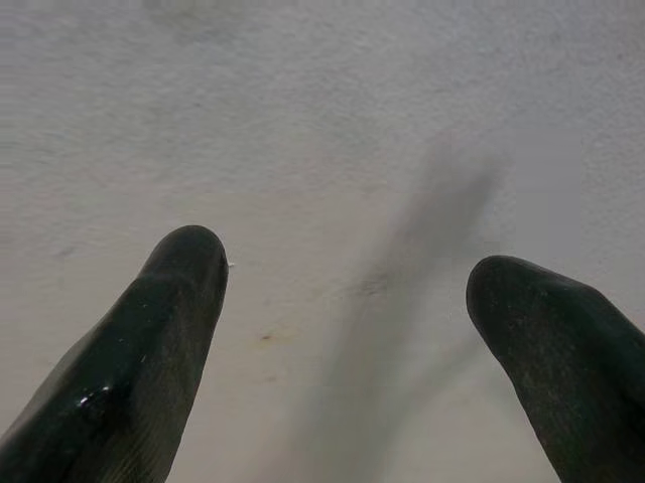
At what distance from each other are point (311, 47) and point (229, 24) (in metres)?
0.029

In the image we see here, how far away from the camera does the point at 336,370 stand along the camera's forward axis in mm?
271

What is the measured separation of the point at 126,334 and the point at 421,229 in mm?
169

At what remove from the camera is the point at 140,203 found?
173 millimetres

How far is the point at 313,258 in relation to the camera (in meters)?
0.209

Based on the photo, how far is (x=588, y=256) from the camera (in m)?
0.241

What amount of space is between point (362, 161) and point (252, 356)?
0.455ft

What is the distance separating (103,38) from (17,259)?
106 millimetres

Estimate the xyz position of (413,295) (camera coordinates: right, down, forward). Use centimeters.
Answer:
(5.0, 3.2, 23.9)

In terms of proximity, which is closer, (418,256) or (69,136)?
(69,136)

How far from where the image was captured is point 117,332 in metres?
0.062

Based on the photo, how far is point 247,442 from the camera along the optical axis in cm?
30.6

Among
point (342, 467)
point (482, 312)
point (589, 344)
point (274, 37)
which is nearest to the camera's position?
point (589, 344)

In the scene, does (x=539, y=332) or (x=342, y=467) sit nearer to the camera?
(x=539, y=332)

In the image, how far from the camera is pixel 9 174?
0.156 metres

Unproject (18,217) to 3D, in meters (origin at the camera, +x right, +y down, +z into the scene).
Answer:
(-0.126, -0.009, 0.167)

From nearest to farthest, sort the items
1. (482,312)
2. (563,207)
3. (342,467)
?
(482,312), (563,207), (342,467)

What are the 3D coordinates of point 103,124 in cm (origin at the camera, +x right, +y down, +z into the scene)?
(-8.2, -4.2, 15.0)

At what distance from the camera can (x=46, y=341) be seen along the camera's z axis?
21.0 cm

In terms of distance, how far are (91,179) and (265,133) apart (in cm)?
7.2

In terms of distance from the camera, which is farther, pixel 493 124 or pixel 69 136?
pixel 493 124

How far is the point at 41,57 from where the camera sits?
0.134m

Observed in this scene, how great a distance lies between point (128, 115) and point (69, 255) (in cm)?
7.4
